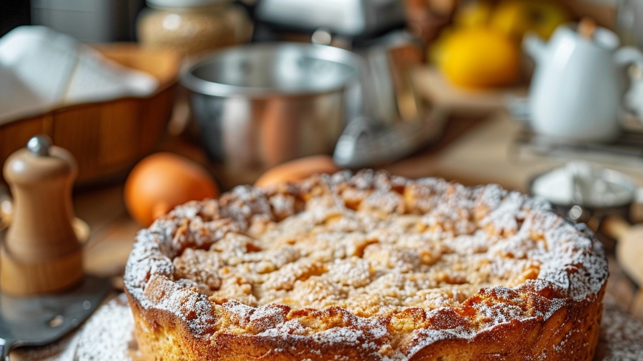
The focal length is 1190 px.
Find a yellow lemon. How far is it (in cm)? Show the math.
Position in the image: (480, 58)
Opposite edges: (439, 53), (520, 63)
Apparent size = √((520 - 439)² + (63 - 53)²) = 82 px
Actual size ≈ 7.7 cm
Distance from the camera = focal length × actual size / apparent size = 1190 × 7.7 / 82 = 111.7 cm
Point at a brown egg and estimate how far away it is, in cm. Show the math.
Position in the image: (165, 185)
Opposite edges: (123, 197), (208, 174)
Apparent size = √((208 - 123)² + (197 - 174)²) = 88 px
Actual size ≈ 5.8 cm
Distance from the camera = focal length × actual size / apparent size = 1190 × 5.8 / 88 = 78.4 cm
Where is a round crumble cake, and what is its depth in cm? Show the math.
Position in the image: (367, 303)
Opposite edges: (132, 303), (599, 299)
Apparent size = √((599 - 132)² + (303 - 299)²) = 467 px
Actual size ≈ 23.8 cm
Distance from the camera = focal length × actual size / apparent size = 1190 × 23.8 / 467 = 60.6 cm
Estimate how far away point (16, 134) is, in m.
0.78
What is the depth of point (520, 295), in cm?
60.1
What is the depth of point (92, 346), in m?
0.64
